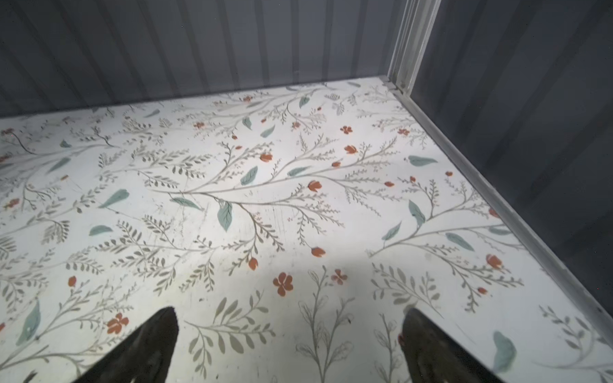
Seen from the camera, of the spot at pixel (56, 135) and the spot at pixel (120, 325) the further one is the spot at pixel (56, 135).
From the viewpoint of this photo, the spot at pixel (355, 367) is 154 mm away.
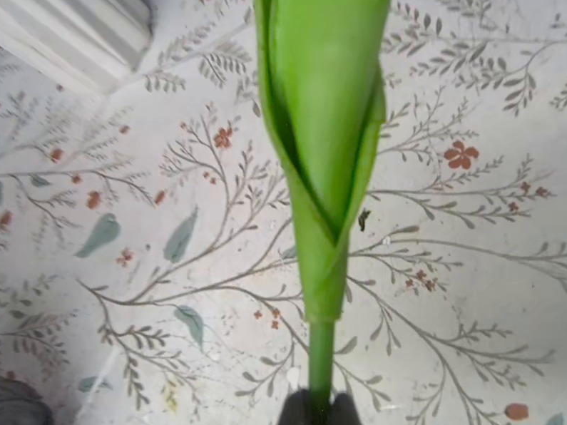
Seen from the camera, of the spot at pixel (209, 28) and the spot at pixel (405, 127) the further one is the spot at pixel (209, 28).
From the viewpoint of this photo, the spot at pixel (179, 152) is 300 mm away.
